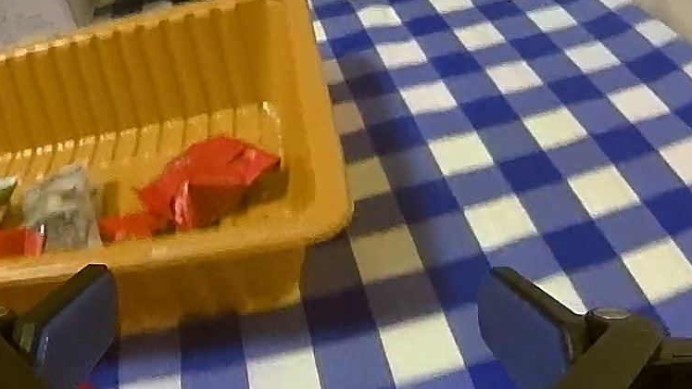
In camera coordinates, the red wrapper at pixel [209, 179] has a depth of 33.3 cm.
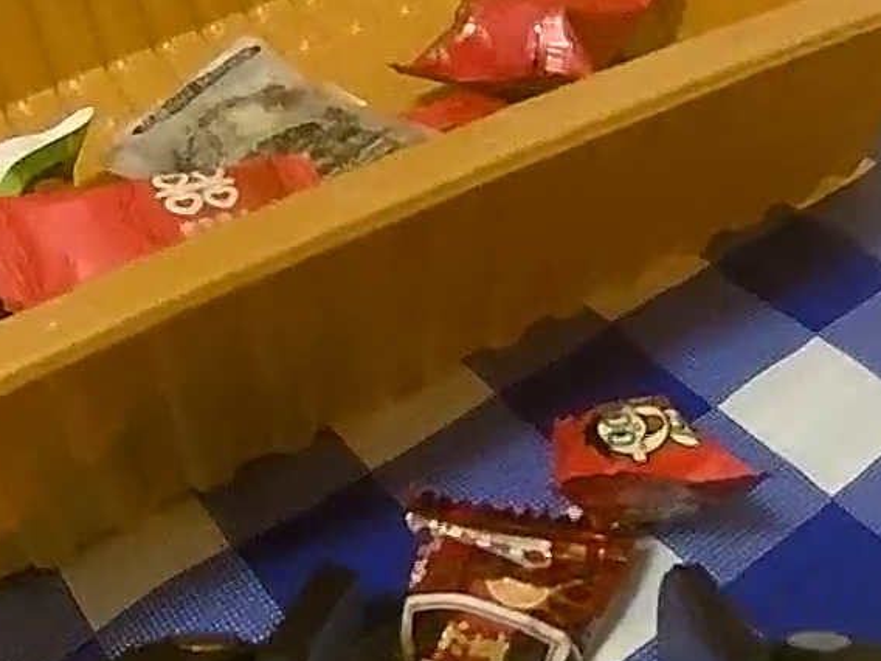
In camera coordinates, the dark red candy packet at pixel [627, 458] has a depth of 16.6 cm.
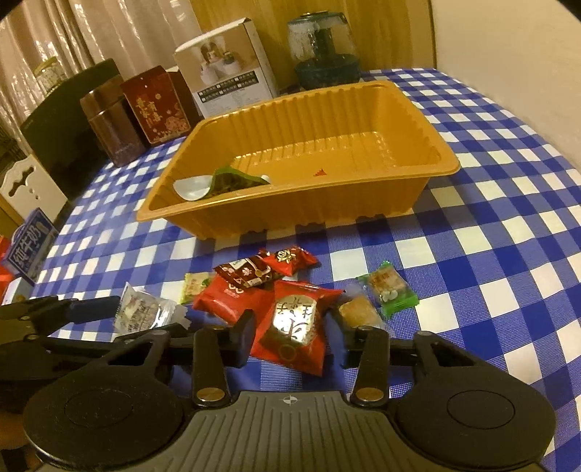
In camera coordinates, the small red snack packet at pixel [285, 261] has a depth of 19.8 cm.
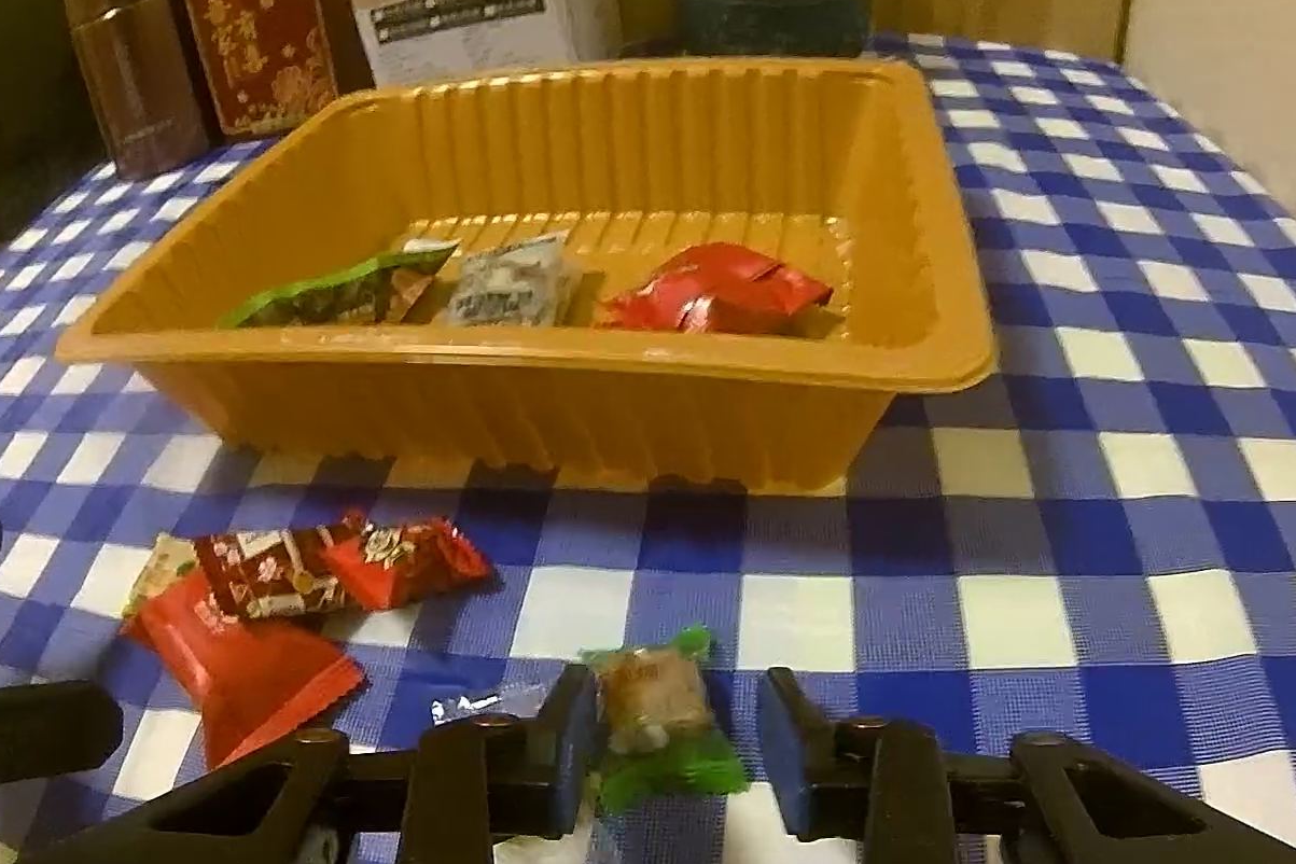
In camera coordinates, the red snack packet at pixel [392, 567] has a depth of 18.4 cm.
